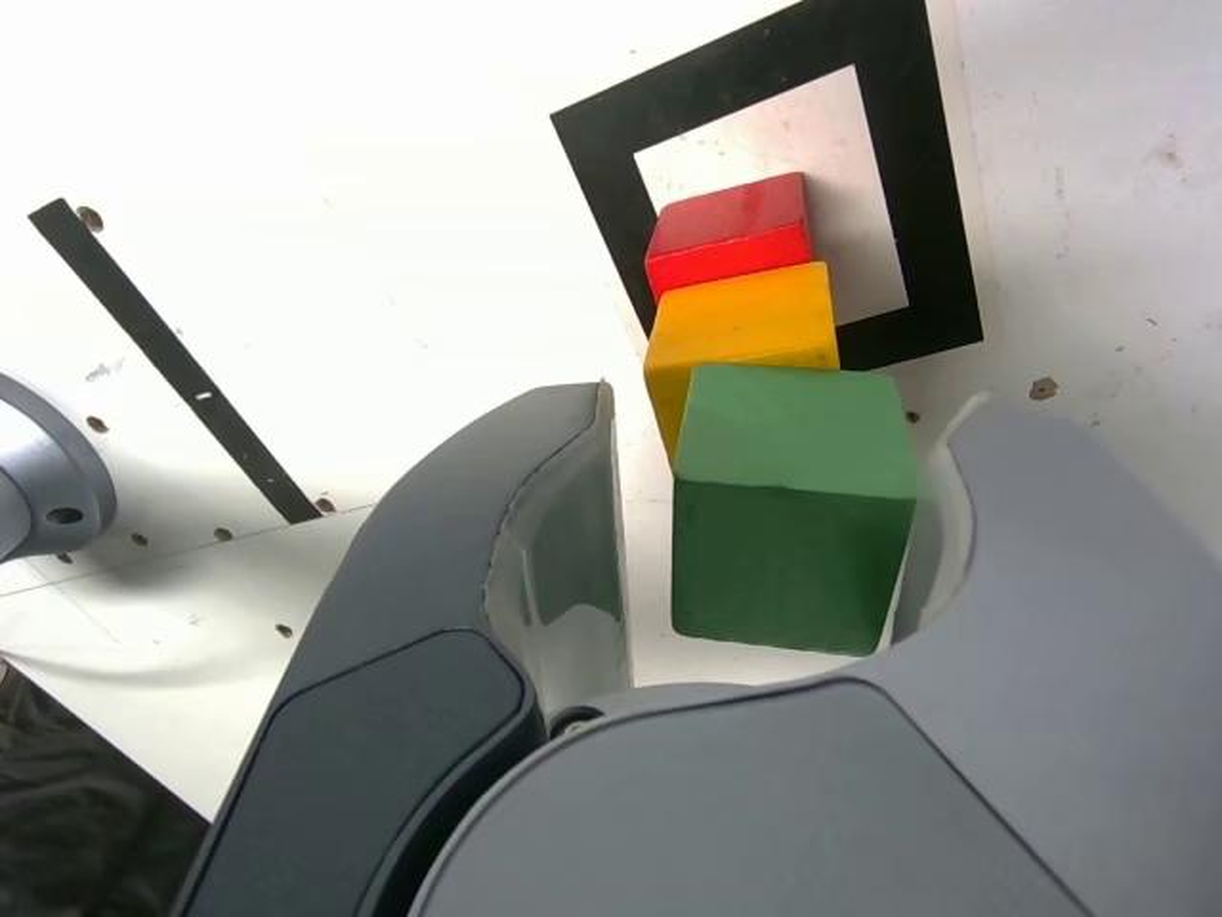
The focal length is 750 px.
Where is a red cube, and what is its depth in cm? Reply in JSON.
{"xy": [739, 230], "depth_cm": 18.3}
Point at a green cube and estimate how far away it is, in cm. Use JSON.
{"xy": [795, 463], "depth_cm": 12.0}
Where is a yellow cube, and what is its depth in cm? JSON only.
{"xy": [766, 319], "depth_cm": 16.1}
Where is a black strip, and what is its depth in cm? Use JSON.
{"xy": [69, 237], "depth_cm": 26.1}
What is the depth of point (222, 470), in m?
0.320
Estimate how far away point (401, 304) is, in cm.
25.3
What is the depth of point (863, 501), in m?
0.112
